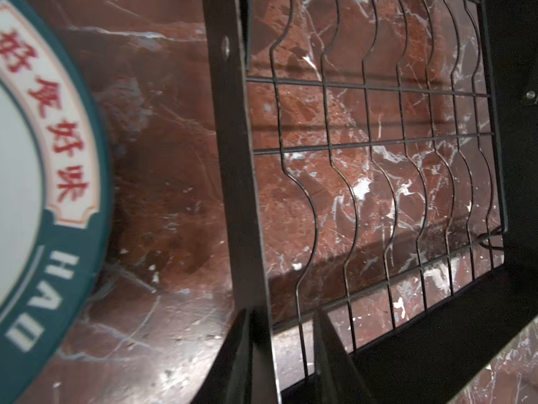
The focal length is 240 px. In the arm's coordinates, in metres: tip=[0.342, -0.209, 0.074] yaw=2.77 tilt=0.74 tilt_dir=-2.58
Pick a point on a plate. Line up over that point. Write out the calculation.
Plate: pixel (25, 195)
Where the gripper would land: (239, 283)
Offset right in the image ~ -0.096 m
Offset up in the image ~ 0.047 m
Image right, in the arm's axes = (cos(yaw), sin(yaw)) = (cos(2.77), sin(2.77)) = (-0.932, 0.363)
Image up, in the arm's axes = (-sin(yaw), cos(yaw)) = (-0.363, -0.932)
Move = offset right * image right + offset up * image up = -0.096 * (-0.932, 0.363) + 0.047 * (-0.363, -0.932) = (0.072, -0.079) m
New position = tip + move = (0.342, -0.209) + (0.072, -0.079) = (0.414, -0.288) m
Distance to move = sqrt(0.072**2 + (-0.079)**2) = 0.107 m
Lined up already (within 0.02 m)? 0.107 >= 0.02, so no
